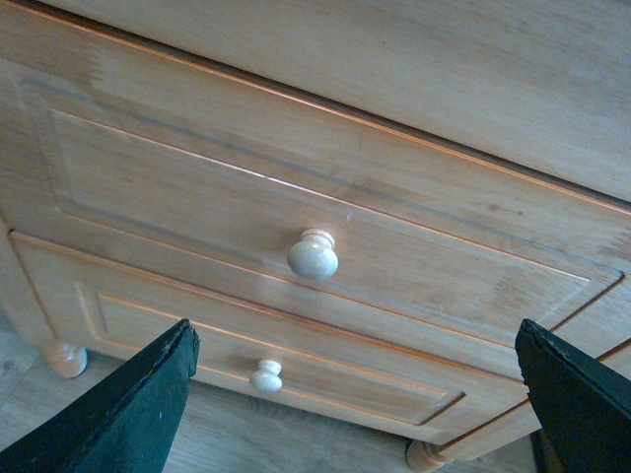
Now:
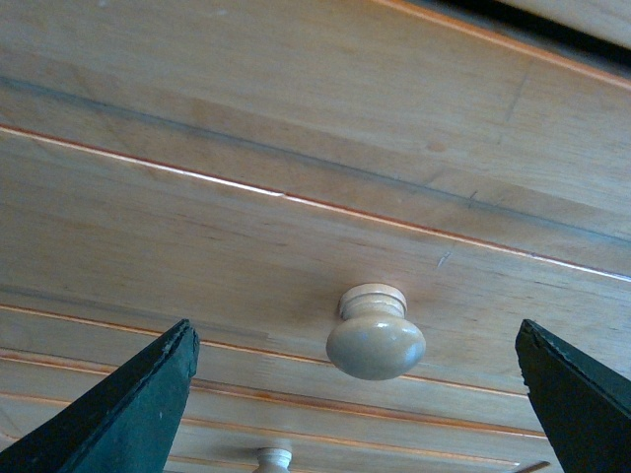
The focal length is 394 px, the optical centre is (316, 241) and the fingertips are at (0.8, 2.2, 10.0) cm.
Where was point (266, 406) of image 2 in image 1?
[262, 319]
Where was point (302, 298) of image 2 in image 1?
[279, 235]
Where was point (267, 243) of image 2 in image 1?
[260, 201]
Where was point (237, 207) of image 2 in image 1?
[245, 182]
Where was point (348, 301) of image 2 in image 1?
[301, 237]
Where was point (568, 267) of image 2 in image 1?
[414, 225]
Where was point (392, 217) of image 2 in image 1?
[319, 191]
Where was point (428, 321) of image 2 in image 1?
[349, 256]
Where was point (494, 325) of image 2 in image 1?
[387, 261]
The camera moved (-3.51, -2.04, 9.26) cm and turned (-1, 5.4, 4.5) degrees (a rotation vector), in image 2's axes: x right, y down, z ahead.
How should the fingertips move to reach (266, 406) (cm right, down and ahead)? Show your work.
Match in image 1: (262, 319)
Lens distortion: small
With the camera's turn undone = (262, 319) rotated by (1, -5.4, -4.5) degrees = (230, 319)
Disparity in y = 319 - 406 = -87 px
Pixels from centre = 319 - 241 = 78 px
Depth = (focal length · move down - pixels from centre · move ahead) / disparity = (394 · (-2.04) - 78 · 9.26) / (-87) = (-803.76 - 722.28) / (-87) = -1526.04 / (-87) = 17.5 cm
Right of the camera = (x - centre x) · depth / focal length = (266 - 316) · 17.5 / 394 = -2.2 cm
Down from the camera = (y - centre y) · depth / focal length = (406 - 241) · 17.5 / 394 = 7.3 cm
Offset = (right, down, depth) - fingertips = (-2.2, 7.3, 17.5) - (0.8, 2.2, 10.0) = (-3.0, 5.1, 7.5) cm
Would closing now pinch that exact spot? no
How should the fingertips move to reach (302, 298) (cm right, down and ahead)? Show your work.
Match in image 1: (279, 235)
Lens distortion: small
With the camera's turn undone = (279, 235) rotated by (1, -5.4, -4.5) degrees = (240, 232)
Disparity in y = 232 - 298 = -66 px
Pixels from centre = 232 - 241 = -9 px
Depth = (focal length · move down - pixels from centre · move ahead) / disparity = (394 · (-2.04) - (-9) · 9.26) / (-66) = (-803.76 - (-83.34)) / (-66) = -720.42 / (-66) = 10.9 cm
Right of the camera = (x - centre x) · depth / focal length = (302 - 316) · 10.9 / 394 = -0.4 cm
Down from the camera = (y - centre y) · depth / focal length = (298 - 241) · 10.9 / 394 = 1.6 cm
Offset = (right, down, depth) - fingertips = (-0.4, 1.6, 10.9) - (0.8, 2.2, 10.0) = (-1.2, -0.6, 0.9) cm
Would closing now pinch that exact spot? maybe
